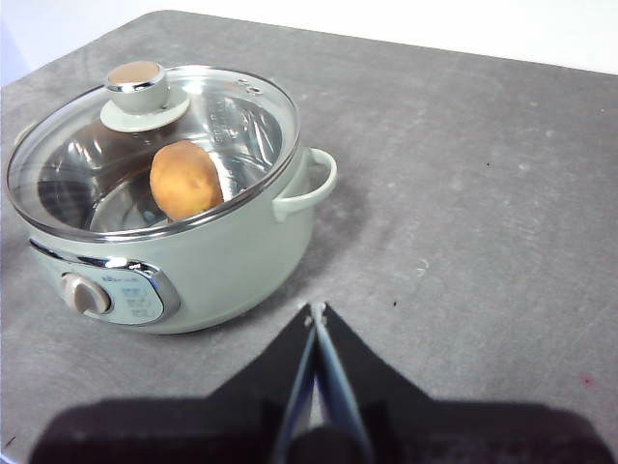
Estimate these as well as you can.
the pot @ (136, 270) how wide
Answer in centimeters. 23.5 centimeters
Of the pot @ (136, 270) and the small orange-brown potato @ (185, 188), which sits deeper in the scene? the small orange-brown potato
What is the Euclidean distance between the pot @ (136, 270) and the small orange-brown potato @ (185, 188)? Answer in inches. 4.2 inches
